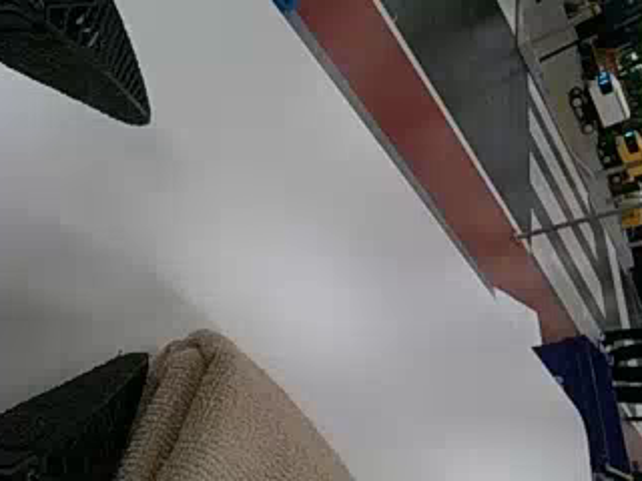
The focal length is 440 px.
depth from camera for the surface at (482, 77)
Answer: 147 in.
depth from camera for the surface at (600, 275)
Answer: 202 in.
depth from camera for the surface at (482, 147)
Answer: 125 in.
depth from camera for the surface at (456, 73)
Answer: 128 in.
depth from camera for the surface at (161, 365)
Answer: 7 in.
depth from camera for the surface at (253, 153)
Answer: 11 in.
